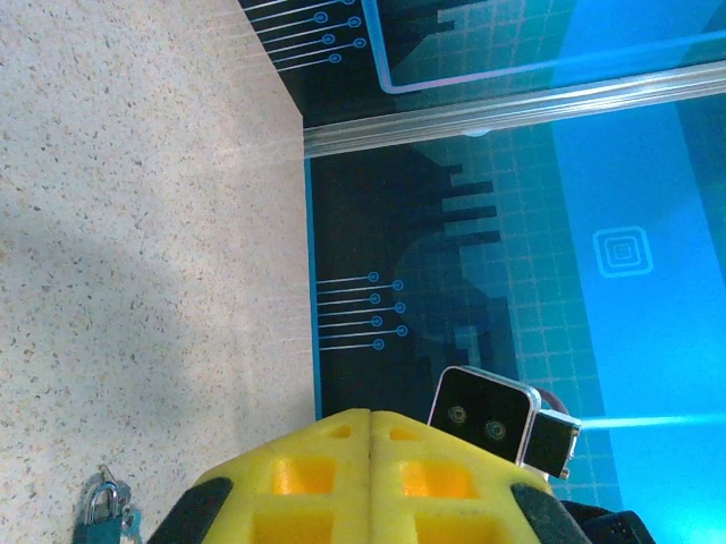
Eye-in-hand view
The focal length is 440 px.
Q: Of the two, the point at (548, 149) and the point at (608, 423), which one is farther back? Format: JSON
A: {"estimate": "point at (548, 149)"}
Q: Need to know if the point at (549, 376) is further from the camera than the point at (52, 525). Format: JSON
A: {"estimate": true}
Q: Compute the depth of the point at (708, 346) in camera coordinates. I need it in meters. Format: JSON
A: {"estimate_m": 0.616}
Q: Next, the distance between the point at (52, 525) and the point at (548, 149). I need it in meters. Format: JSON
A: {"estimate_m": 0.753}
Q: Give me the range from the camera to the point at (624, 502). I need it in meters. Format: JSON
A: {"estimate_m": 0.594}
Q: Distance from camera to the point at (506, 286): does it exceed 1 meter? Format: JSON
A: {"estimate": false}
